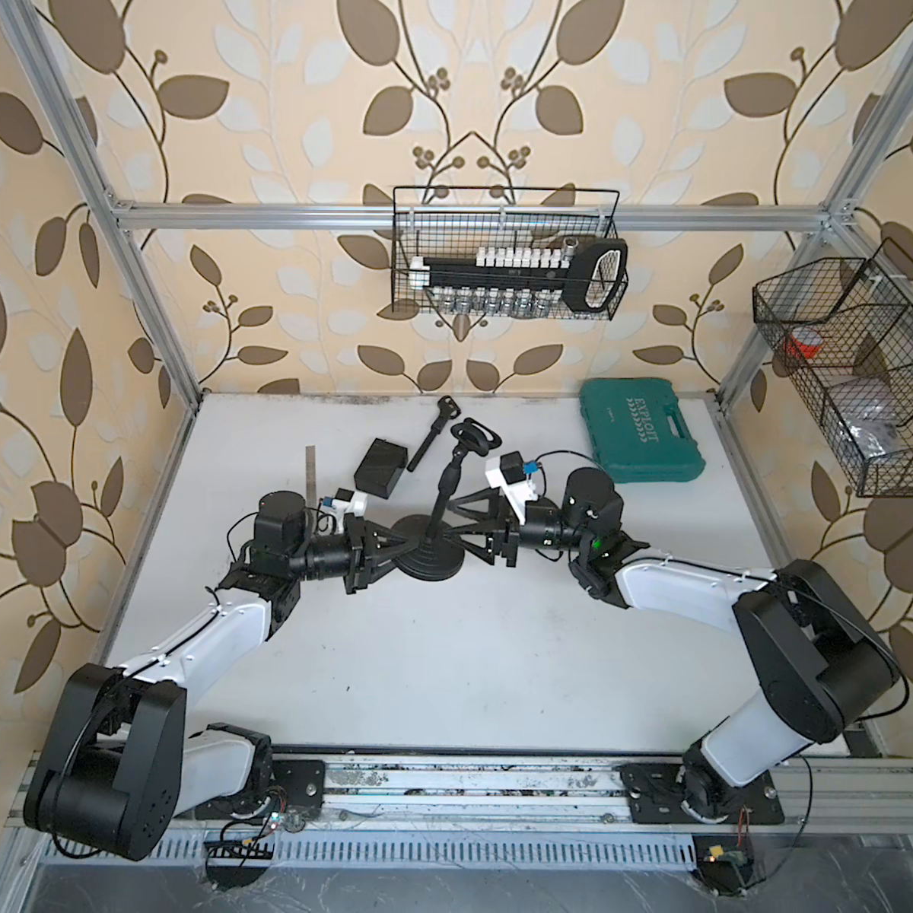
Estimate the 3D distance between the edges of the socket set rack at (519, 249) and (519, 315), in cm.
10.5
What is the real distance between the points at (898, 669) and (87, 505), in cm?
104.8
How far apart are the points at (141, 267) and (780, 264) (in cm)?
115.7
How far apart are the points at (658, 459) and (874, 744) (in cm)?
53.6
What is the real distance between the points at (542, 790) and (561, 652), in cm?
19.8
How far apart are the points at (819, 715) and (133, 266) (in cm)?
113.7
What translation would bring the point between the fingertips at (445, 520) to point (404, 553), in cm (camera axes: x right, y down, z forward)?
-5.6, 4.4, -1.5
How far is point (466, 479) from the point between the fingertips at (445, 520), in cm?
9.0
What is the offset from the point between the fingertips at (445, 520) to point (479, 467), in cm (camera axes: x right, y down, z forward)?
4.1, -7.5, -6.5
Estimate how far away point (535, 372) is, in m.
1.223
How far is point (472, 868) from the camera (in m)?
0.702
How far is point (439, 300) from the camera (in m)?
0.884
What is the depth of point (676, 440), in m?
1.119
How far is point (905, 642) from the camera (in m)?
0.811
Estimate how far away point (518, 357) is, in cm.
118.8
